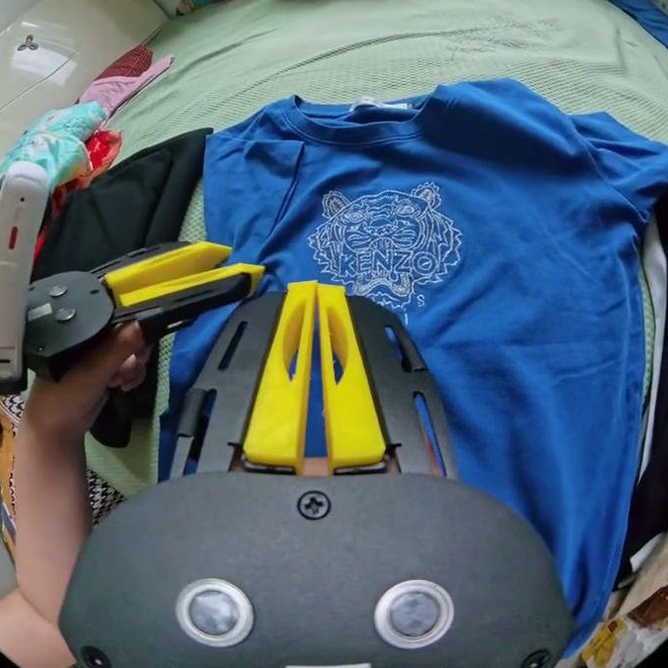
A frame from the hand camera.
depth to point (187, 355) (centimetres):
23.4
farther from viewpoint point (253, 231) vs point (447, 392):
point (253, 231)
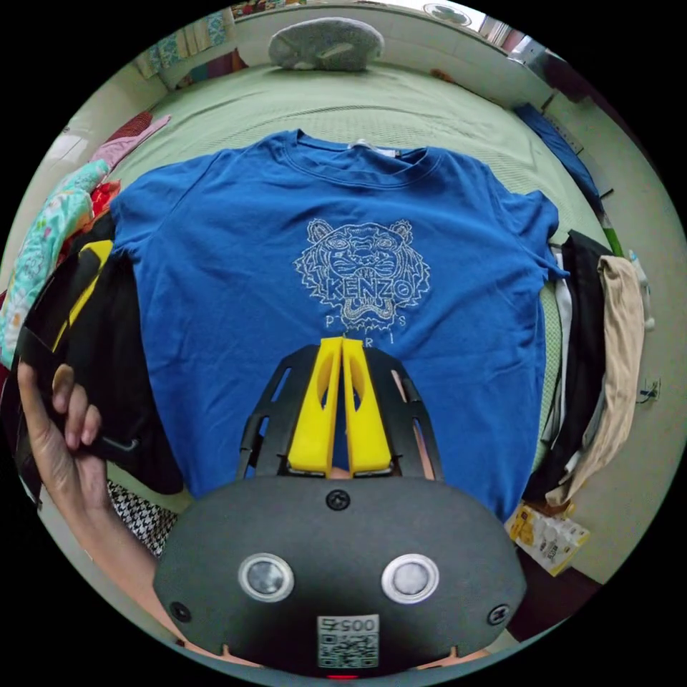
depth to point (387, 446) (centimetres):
6.4
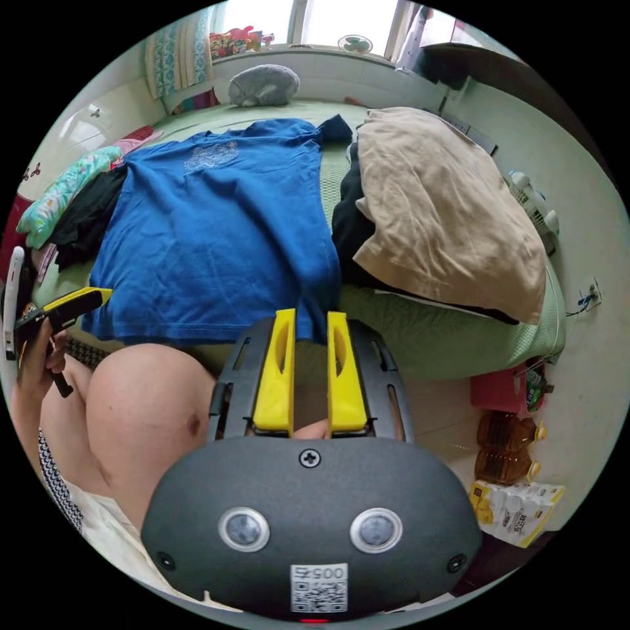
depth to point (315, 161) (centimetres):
24.4
